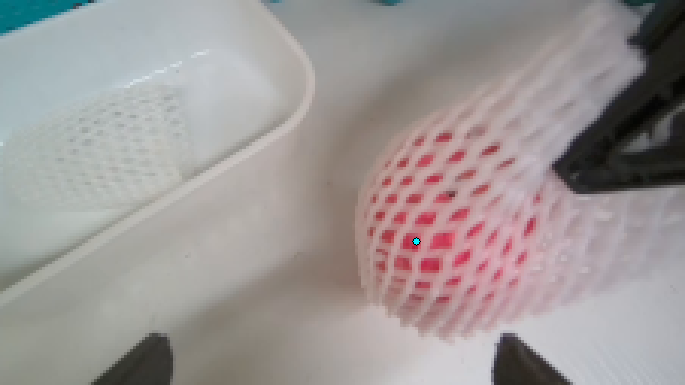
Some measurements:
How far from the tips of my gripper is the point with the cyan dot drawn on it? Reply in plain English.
Estimated at 0.05 m.
